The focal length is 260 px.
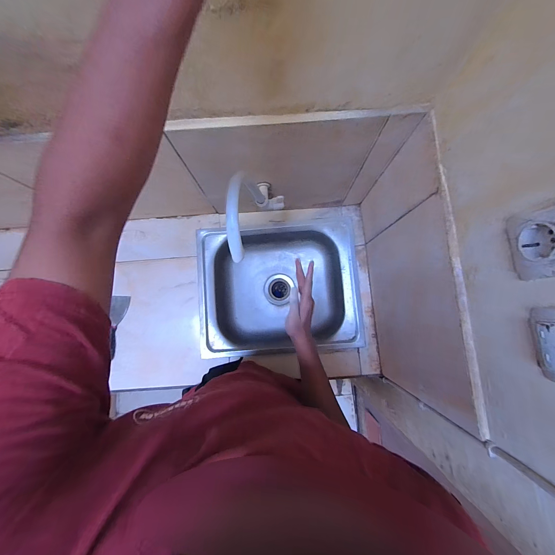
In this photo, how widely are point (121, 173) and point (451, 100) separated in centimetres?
47.5

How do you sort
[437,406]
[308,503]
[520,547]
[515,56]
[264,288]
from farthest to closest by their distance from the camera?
1. [264,288]
2. [437,406]
3. [520,547]
4. [515,56]
5. [308,503]

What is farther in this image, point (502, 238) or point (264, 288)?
point (264, 288)

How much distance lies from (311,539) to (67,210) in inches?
13.42

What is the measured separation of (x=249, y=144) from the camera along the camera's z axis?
61.7 centimetres

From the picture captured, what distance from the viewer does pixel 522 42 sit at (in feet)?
0.981

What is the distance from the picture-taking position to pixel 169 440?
0.220m

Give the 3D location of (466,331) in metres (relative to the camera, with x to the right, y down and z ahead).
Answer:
(0.297, 0.085, 0.407)

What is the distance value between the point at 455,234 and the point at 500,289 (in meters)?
0.114

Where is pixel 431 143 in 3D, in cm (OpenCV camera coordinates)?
(27.0, -23.5, 45.5)

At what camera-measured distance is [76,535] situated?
152 millimetres

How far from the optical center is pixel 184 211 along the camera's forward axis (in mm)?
845

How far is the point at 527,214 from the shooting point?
29.5 centimetres

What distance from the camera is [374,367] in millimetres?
787

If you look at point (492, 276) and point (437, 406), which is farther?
point (437, 406)

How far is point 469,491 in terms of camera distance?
449 millimetres

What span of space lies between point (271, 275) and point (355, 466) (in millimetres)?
740

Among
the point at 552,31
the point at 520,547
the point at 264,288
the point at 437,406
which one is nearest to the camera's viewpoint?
the point at 552,31

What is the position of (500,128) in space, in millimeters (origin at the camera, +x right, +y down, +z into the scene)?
(288, -191, 334)

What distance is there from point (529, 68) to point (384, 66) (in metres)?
0.175

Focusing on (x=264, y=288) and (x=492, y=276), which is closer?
(x=492, y=276)

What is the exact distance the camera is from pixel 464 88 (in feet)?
1.231

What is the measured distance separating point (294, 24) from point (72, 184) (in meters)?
0.317
